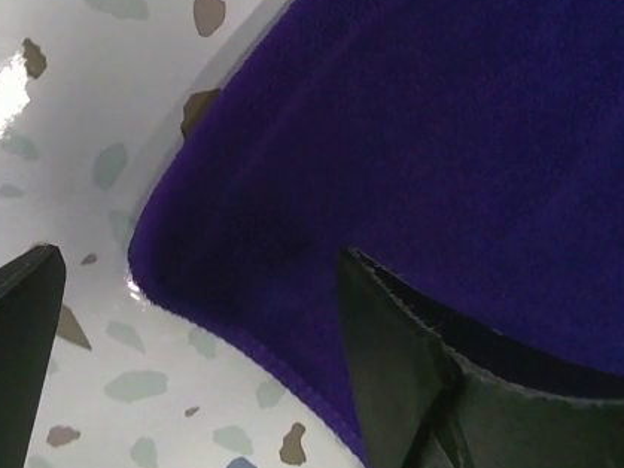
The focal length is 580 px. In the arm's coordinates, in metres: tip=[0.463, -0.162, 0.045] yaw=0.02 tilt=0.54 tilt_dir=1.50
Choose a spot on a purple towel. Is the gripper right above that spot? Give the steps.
Purple towel: pixel (465, 108)
Going straight down, the gripper lands at: (195, 222)
Error right in the image ≈ 0.078 m
Error up in the image ≈ 0.034 m
Image right, in the arm's axes = (cos(yaw), sin(yaw)) = (cos(0.02), sin(0.02)) = (1.000, 0.020)
Image up, in the arm's axes = (-sin(yaw), cos(yaw)) = (-0.020, 1.000)
Move = error right · image right + error up · image up = 0.078 · (1.000, 0.020) + 0.034 · (-0.020, 1.000) = (0.077, 0.036) m
Goal = tip + move = (0.463, -0.162) + (0.077, 0.036) = (0.540, -0.126) m
Distance to move = √(0.077² + 0.036²) = 0.085 m
Lined up (within 0.02 m)? 0.085 ≥ 0.02, so no
